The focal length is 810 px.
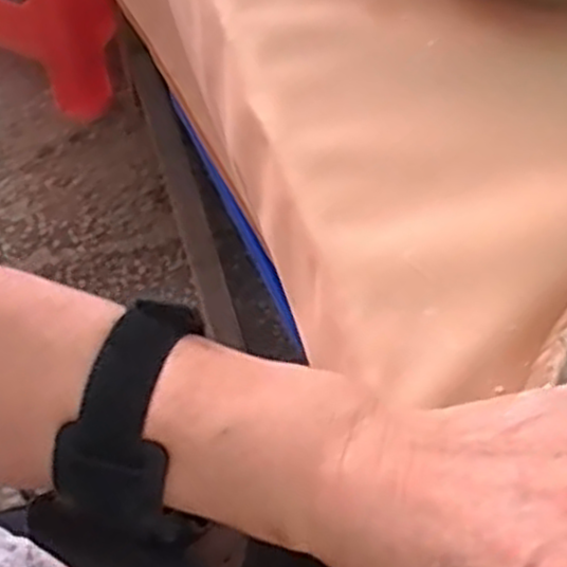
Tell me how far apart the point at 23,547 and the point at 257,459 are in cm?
25.5

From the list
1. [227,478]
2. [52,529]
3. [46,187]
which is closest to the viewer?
[227,478]

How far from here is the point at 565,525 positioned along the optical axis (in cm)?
22.5

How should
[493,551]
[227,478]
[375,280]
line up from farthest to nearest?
[375,280]
[227,478]
[493,551]

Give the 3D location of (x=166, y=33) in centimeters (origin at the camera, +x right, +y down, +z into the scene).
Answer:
(-11.9, -25.3, 79.3)

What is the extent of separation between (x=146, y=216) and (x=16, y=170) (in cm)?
21.9

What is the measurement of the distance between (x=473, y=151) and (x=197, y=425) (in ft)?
0.76

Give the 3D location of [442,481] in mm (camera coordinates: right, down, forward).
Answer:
(45, 55, 243)

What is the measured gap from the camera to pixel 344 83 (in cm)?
42.6

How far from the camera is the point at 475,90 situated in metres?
0.43

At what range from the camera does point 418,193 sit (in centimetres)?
40.1

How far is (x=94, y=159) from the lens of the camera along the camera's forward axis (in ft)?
4.04

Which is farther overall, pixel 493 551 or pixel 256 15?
pixel 256 15

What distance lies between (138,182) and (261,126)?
83.3 cm

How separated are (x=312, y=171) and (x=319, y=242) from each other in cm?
3.7

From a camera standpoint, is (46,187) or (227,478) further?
(46,187)

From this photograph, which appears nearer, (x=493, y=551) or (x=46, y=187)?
(x=493, y=551)

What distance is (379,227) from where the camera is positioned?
15.46 inches

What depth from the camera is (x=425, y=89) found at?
1.406 ft

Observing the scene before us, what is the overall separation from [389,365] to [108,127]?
3.264 ft

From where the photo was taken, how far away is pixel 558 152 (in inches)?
16.26

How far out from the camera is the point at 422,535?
238 mm

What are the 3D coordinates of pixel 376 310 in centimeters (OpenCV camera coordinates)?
(4.2, 1.1, 37.2)
